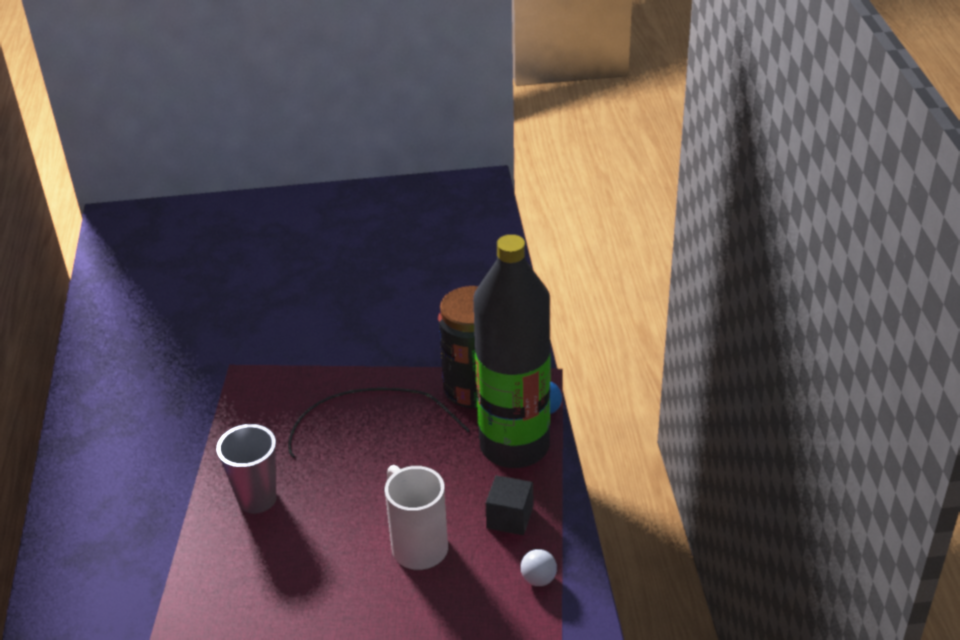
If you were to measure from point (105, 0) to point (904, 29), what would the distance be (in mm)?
2689

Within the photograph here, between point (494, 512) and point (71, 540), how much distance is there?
0.50 m

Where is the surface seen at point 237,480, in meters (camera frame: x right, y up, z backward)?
(-0.280, -0.186, -1.529)

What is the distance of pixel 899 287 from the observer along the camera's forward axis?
1.31m

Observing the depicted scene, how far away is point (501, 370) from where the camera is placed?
1.51 m

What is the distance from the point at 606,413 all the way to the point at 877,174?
4.561 feet

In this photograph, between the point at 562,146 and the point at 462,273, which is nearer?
the point at 462,273

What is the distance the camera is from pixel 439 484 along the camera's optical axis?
1.48 m

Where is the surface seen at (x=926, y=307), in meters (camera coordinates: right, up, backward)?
(0.422, 0.012, -1.249)

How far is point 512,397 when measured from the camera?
60.58 inches

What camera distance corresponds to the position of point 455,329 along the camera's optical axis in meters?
1.62

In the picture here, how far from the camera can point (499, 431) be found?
1580 mm

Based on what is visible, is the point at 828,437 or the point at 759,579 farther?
the point at 759,579

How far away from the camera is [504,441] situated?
1.59 meters

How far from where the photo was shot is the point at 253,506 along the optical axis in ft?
5.13

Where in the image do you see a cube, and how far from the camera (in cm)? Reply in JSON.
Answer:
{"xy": [509, 505], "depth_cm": 151.0}

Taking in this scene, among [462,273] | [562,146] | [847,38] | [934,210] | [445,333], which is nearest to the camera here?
[934,210]

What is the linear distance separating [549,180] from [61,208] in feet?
4.00
